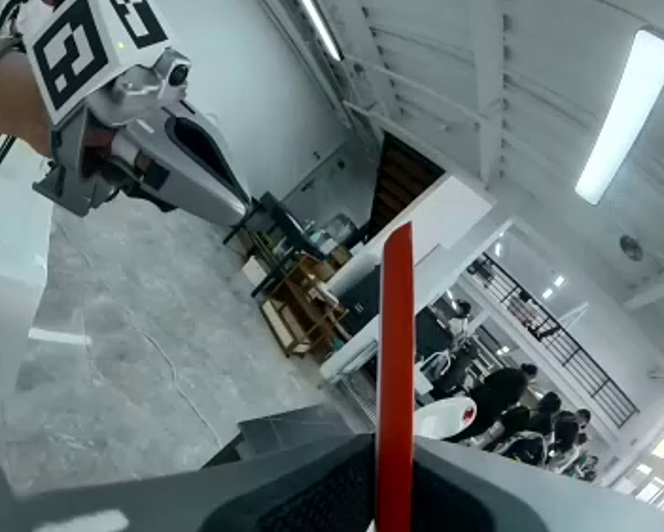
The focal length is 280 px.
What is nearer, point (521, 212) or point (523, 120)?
point (523, 120)

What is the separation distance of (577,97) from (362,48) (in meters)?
2.382

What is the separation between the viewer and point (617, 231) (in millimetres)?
1639

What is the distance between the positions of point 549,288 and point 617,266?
594.4 cm

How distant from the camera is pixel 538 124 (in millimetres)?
1760

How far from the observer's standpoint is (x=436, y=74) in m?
2.415

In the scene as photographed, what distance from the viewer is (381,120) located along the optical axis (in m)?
3.714

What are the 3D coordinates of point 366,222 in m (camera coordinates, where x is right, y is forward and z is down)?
(0.639, 5.480, -0.843)

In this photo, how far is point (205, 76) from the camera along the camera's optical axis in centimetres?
352.6

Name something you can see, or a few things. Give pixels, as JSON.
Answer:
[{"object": "red blade", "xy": [392, 430]}]

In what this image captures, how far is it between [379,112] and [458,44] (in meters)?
2.038

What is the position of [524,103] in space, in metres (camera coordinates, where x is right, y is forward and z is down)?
(1.390, 1.731, -1.280)

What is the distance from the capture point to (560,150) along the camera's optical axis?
5.671 feet

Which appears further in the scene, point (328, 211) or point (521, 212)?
point (328, 211)

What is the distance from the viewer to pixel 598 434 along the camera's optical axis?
4.430 m

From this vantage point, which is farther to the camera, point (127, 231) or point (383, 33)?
point (383, 33)

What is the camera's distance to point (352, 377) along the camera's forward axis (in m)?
2.821

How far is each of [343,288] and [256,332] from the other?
50.22 inches
